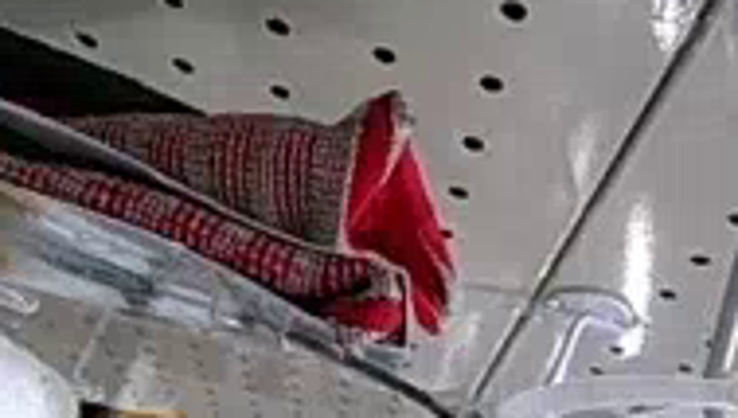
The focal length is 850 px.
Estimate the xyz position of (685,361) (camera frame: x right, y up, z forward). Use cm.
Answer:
(12.9, -6.2, 33.3)

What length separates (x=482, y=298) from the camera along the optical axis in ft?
1.095

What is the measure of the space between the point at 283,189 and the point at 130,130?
25 mm

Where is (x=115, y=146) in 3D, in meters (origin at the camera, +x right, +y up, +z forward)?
(-0.034, 0.009, 0.119)

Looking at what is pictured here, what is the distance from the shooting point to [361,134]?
0.111 metres

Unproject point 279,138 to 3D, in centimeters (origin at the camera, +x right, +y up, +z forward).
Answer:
(-1.2, 0.9, 11.5)

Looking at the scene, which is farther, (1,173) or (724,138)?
(724,138)

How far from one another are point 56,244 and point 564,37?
0.123 m

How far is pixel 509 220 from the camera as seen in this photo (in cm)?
27.8

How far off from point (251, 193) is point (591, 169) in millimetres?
151

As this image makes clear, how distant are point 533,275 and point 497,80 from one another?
0.105 m

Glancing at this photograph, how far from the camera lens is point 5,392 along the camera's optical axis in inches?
10.60

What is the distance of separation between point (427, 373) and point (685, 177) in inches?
8.90

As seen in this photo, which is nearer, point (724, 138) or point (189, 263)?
point (189, 263)

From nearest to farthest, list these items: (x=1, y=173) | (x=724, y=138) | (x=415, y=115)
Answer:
(x=1, y=173), (x=724, y=138), (x=415, y=115)

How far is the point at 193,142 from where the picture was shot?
11.8cm

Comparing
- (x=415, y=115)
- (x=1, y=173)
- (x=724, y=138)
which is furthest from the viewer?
(x=415, y=115)

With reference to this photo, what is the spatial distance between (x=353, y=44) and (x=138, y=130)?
11.0 cm

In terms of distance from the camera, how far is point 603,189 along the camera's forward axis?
25.0 centimetres

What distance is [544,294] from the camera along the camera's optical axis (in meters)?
0.316

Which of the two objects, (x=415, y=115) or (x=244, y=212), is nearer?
(x=244, y=212)

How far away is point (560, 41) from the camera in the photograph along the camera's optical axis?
19.9cm

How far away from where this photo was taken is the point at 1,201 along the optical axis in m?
0.120
